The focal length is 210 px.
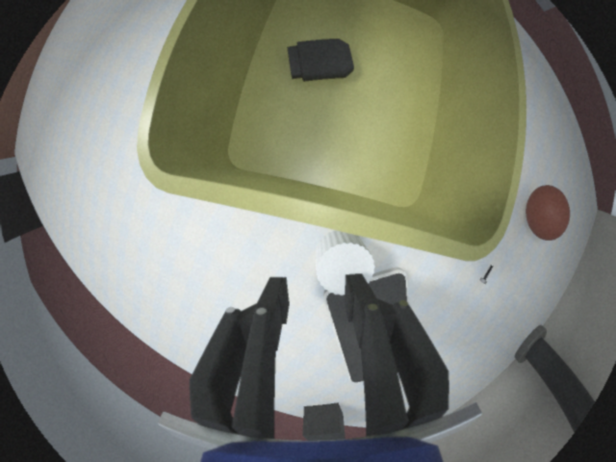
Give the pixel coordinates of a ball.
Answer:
(538,214)

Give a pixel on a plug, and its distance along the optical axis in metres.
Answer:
[320, 60], 0.102 metres

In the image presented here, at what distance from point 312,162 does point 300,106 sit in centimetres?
4.0

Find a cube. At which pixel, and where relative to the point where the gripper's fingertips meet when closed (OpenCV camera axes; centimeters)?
(323,423), offset (1.6, 21.9, 6.7)

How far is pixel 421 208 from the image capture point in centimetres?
12.4

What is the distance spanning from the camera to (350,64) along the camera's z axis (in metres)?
0.103

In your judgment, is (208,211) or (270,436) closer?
(270,436)

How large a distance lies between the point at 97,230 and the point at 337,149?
27.5 cm

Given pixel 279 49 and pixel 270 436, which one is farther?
pixel 279 49

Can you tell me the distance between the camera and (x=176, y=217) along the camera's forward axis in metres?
0.149

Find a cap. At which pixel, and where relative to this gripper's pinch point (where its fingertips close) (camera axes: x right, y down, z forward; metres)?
(342, 260), offset (0.015, -0.019, -0.001)

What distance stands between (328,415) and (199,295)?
9.13 inches

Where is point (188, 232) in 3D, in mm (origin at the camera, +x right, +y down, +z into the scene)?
(-99, 1, 153)

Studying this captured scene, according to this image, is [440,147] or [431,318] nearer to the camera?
[440,147]

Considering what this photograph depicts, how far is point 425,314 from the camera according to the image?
0.171 metres

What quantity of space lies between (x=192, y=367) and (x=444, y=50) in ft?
1.450

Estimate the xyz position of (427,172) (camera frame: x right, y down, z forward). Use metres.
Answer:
(0.085, -0.042, 0.128)

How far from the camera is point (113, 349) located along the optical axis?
1.321 m

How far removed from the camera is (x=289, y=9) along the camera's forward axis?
94mm

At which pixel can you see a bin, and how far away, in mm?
[350, 127], 125 mm

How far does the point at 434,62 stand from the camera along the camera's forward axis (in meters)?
0.103

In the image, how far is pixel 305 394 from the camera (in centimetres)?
21.4
